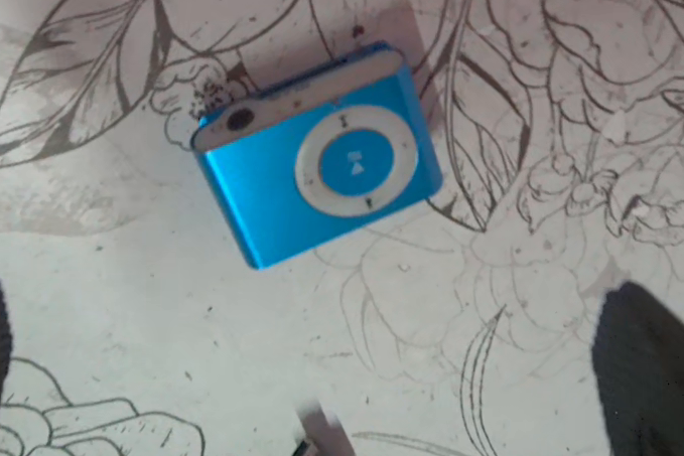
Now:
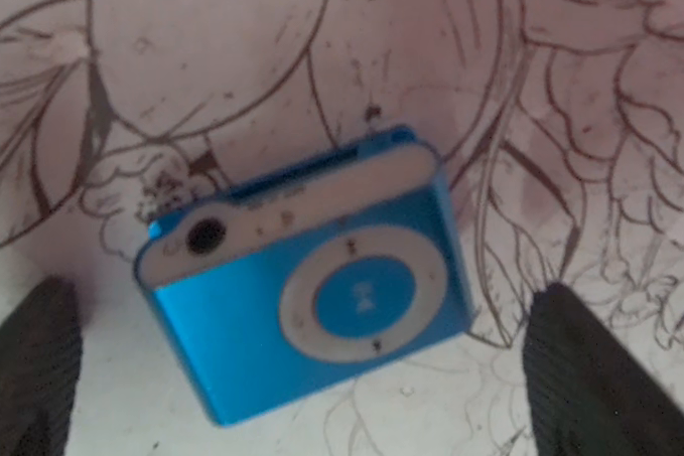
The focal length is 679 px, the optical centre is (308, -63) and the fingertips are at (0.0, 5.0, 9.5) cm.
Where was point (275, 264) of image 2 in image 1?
[289, 134]
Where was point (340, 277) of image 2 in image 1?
[337, 145]
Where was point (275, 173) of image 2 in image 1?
[289, 78]
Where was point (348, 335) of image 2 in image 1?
[346, 193]
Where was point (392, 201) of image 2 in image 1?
[370, 85]
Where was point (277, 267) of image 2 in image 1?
[291, 136]
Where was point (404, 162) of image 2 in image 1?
[380, 62]
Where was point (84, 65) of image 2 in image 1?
out of view
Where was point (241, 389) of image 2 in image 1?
[270, 235]
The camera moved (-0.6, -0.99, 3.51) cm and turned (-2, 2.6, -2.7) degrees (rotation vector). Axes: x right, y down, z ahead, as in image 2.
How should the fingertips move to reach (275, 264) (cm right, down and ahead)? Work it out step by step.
Match in image 1: (289, 134)
Lens distortion: small
Corrected for the turn = (289, 134) rotated by (2, -2.6, 2.7) degrees = (250, 107)
Disparity in y = 107 − 264 = -157 px
Pixels from centre = 107 − (-63) = 170 px
Depth = (focal length × move down − pixels from centre × move ahead) / disparity = (679 × (-0.99) − 170 × 3.51) / (-157) = (-672.21 − 596.7) / (-157) = -1268.91 / (-157) = 8.1 cm
Right of the camera ≈ -0.4 cm
Down from the camera ≈ 3.7 cm
From the fingertips = (right, down, depth) − fingertips = (-0.4, 3.7, 8.1) − (0.0, 5.0, 9.5) = (-0.4, -1.3, -1.4) cm
Between the fingers? no
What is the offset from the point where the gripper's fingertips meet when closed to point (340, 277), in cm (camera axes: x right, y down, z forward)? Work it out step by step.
Match in image 1: (337, 145)
Lens distortion: small
Corrected for the turn = (337, 145) rotated by (2, -2.6, 2.7) degrees = (297, 120)
Disparity in y = 120 − 277 = -157 px
Pixels from centre = 120 − (-63) = 183 px
Depth = (focal length × move down − pixels from centre × move ahead) / disparity = (679 × (-0.99) − 183 × 3.51) / (-157) = (-672.21 − 642.33) / (-157) = -1314.54 / (-157) = 8.4 cm
Right of the camera ≈ 0.4 cm
Down from the camera ≈ 3.9 cm
From the fingertips = (right, down, depth) − fingertips = (0.4, 3.9, 8.4) − (0.0, 5.0, 9.5) = (0.4, -1.1, -1.1) cm
Between the fingers? maybe
